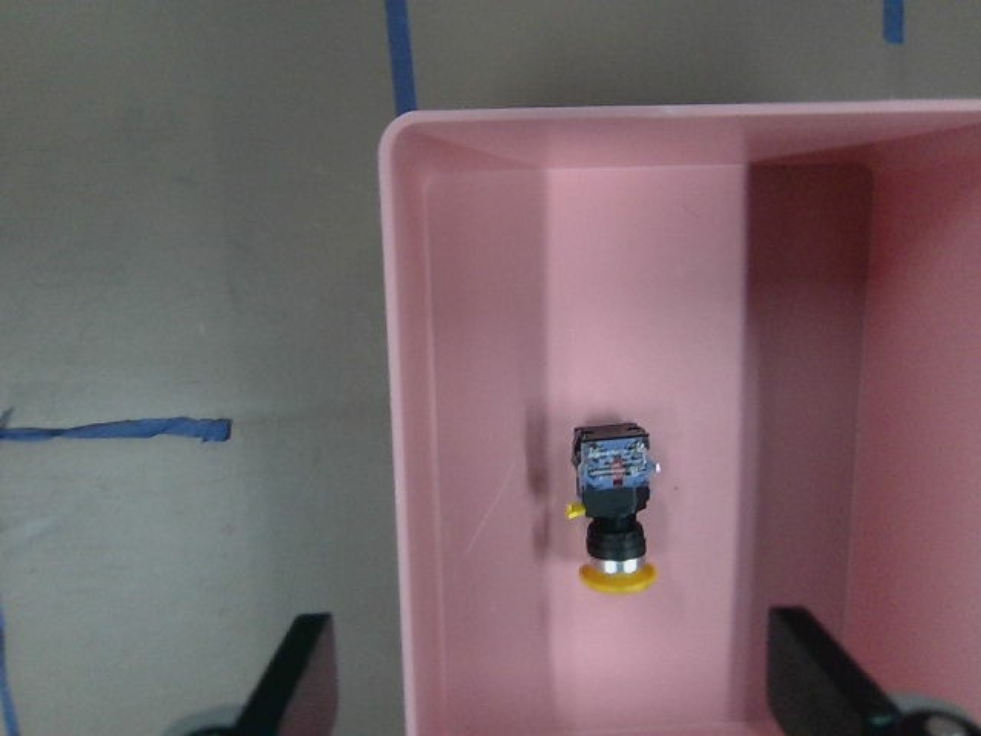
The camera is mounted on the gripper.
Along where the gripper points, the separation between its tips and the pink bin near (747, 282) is 0.20m.
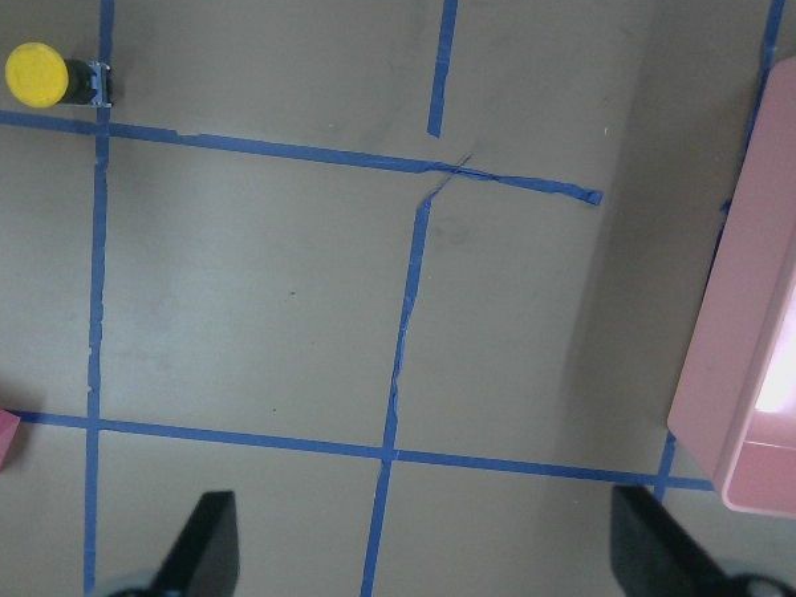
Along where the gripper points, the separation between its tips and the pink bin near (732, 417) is 0.25m.
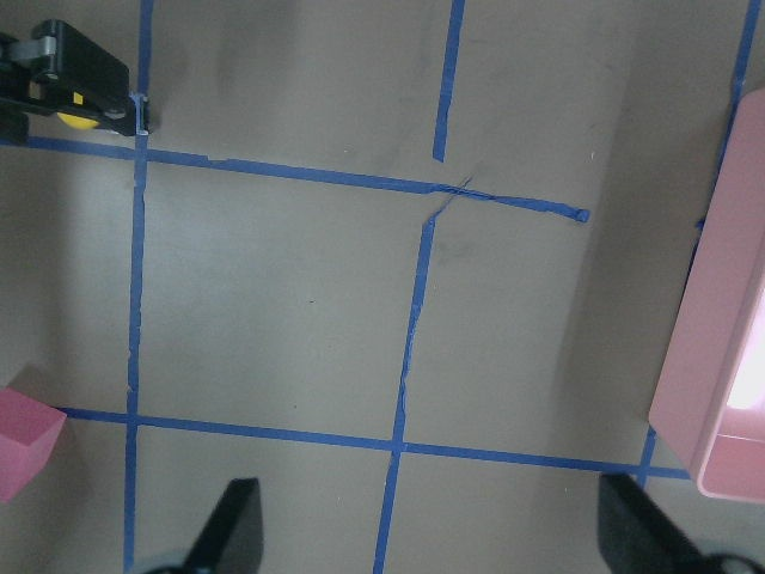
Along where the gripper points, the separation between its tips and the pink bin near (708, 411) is 0.25m.
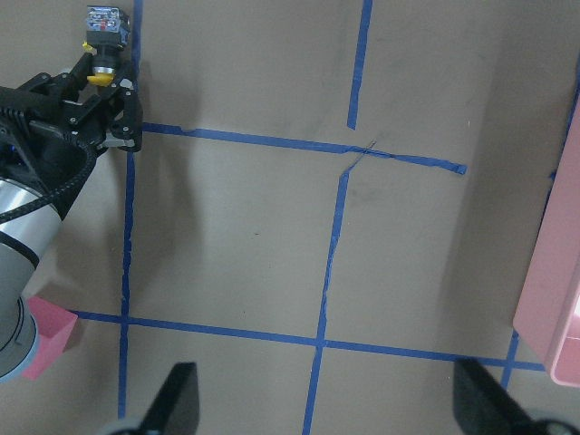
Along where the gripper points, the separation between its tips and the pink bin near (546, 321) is 0.27m.
